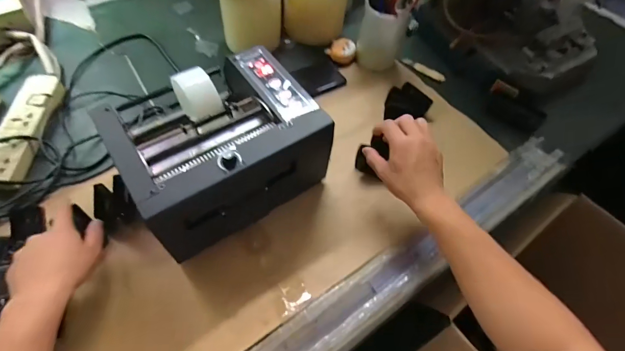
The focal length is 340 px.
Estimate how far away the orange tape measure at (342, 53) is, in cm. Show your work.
Endpoints: (352, 40), (333, 61)
Actual size: about 6.1 cm
Apparent size = sqrt((352 - 333)^2 + (61 - 40)^2) = 28 px
Depth = focal length * actual size / apparent size = 340 * 6.1 / 28 = 74.1 cm
